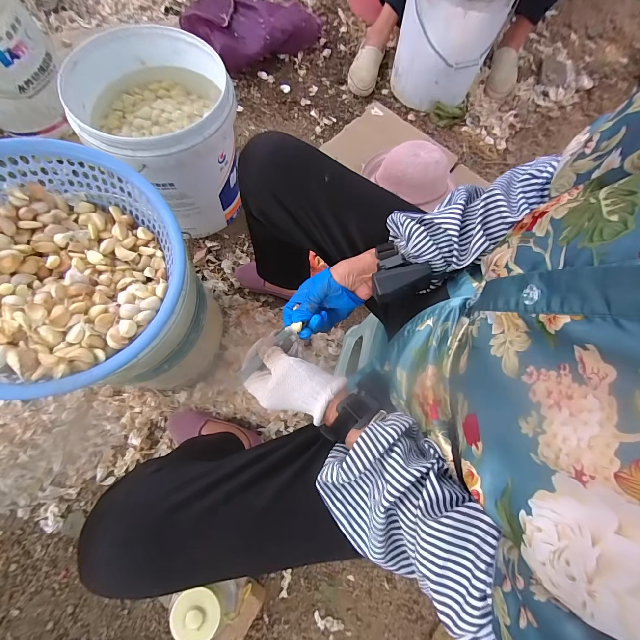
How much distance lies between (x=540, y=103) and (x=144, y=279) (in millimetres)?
1412

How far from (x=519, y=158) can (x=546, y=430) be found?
47.26 inches

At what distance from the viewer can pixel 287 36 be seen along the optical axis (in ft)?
3.613

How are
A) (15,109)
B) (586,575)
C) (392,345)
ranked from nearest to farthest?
(586,575) < (392,345) < (15,109)

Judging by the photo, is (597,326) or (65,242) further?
(65,242)

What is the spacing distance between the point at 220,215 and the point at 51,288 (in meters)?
0.474

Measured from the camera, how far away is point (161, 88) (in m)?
0.737

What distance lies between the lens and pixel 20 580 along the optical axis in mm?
676

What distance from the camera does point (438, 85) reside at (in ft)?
3.319

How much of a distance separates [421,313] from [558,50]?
1581 mm

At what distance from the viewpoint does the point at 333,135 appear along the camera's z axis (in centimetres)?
106.1

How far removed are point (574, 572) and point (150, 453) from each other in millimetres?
807

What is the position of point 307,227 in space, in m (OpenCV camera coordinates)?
(-0.018, -0.130, 0.453)

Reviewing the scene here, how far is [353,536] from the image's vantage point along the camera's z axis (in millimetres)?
314

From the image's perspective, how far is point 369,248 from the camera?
43.2 centimetres

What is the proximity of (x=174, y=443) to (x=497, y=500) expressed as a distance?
2.380ft

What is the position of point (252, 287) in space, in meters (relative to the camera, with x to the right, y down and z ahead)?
(-0.181, -0.087, 0.862)

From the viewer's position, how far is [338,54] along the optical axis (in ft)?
3.952

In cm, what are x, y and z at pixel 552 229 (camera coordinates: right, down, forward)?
(15.4, -6.0, 21.4)

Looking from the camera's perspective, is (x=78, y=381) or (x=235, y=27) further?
(x=235, y=27)

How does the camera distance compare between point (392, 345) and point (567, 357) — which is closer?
point (567, 357)

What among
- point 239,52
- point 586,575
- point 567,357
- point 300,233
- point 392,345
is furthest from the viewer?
point 239,52

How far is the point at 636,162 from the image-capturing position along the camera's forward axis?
0.636 ft
